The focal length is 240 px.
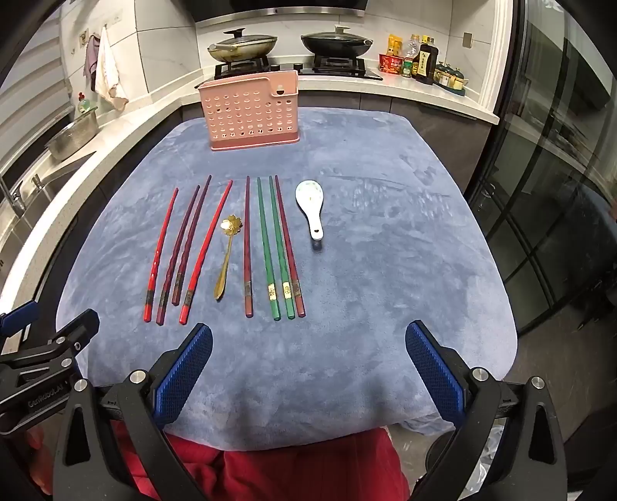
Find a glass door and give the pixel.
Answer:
(547,192)

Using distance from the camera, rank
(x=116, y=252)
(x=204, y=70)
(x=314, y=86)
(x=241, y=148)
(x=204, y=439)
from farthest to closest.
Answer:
(x=204, y=70), (x=314, y=86), (x=241, y=148), (x=116, y=252), (x=204, y=439)

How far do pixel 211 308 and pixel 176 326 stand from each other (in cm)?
4.8

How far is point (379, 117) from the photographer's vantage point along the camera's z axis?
1.803 feet

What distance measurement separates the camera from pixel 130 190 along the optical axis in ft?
1.219

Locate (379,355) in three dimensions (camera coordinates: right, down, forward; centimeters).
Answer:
(6.5, 9.0, 20.5)

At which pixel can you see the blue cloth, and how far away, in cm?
[405,269], 26.2 cm

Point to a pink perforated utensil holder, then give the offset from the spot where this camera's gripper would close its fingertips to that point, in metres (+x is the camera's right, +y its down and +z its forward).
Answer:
(252, 112), offset (-0.109, -0.309, 0.244)

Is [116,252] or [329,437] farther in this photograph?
[116,252]

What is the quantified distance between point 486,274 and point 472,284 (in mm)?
36

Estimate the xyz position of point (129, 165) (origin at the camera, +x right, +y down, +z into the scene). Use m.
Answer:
(-0.496, -0.258, 0.479)

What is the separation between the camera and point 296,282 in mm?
249

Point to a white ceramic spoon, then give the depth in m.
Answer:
(311, 205), 0.313 m

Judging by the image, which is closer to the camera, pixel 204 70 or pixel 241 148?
pixel 241 148

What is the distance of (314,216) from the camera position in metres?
0.292

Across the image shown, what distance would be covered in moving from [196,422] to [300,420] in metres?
0.096

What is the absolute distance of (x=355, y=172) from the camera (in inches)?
14.83

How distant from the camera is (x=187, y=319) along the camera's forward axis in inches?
8.95

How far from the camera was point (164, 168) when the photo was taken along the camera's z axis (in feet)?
1.340

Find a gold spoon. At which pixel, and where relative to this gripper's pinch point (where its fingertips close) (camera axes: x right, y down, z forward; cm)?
(226, 254), offset (-10.2, -4.3, 14.9)

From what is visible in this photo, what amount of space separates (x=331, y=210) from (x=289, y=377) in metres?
0.218

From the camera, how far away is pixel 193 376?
8.6 centimetres
